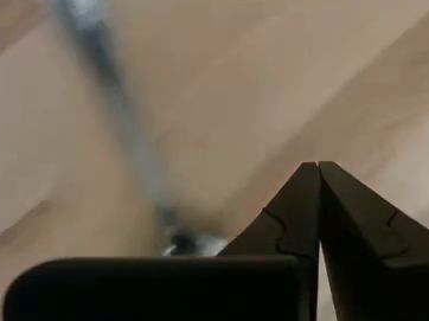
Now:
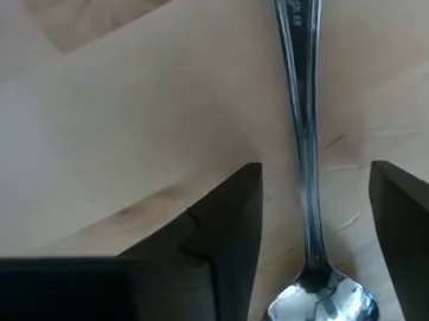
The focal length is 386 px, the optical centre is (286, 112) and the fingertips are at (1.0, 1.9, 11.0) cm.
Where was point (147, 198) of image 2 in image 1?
[20, 221]
